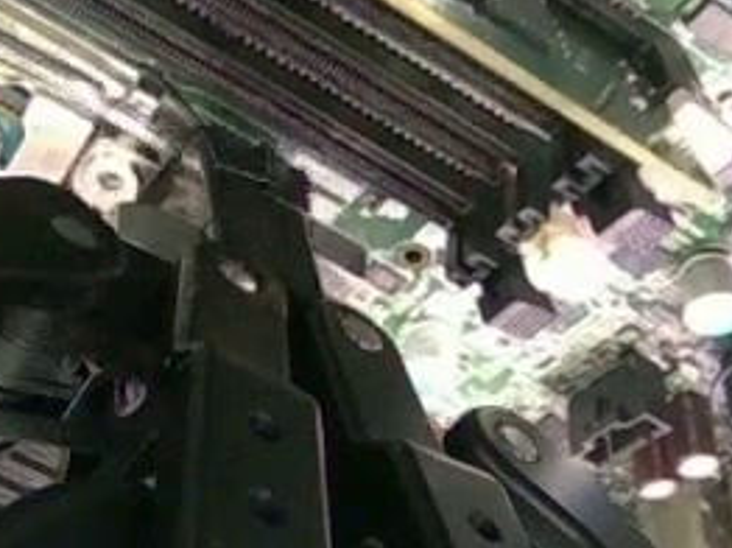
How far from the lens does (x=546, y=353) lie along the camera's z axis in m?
0.181

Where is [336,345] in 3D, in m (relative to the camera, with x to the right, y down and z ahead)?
(-0.003, 0.008, 0.120)

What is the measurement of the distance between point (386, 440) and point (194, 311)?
2.2cm

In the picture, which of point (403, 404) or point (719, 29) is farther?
point (719, 29)

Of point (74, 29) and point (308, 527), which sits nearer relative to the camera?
point (308, 527)

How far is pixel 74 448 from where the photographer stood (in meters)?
0.108

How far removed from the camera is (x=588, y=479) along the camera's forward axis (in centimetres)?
12.6

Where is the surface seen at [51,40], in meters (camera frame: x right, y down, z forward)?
(-0.041, -0.031, 0.142)

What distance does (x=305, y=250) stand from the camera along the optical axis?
0.137 metres

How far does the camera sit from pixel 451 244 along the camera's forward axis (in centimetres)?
15.4

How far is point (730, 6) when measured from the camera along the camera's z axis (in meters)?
0.136

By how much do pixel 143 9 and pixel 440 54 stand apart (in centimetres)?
3.7

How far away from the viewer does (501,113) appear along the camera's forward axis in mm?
146

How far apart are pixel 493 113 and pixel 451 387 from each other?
57mm

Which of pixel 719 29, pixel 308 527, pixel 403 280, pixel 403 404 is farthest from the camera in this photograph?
pixel 403 280

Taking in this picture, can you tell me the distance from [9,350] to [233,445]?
3.0cm

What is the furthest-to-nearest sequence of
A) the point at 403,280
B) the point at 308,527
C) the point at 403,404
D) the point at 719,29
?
the point at 403,280, the point at 719,29, the point at 403,404, the point at 308,527

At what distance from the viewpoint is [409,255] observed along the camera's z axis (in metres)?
0.169

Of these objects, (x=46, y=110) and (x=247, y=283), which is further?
(x=46, y=110)

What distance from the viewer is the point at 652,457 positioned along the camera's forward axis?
0.182m

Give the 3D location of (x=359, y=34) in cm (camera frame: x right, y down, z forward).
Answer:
(-0.1, -3.0, 14.0)

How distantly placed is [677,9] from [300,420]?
0.243 feet
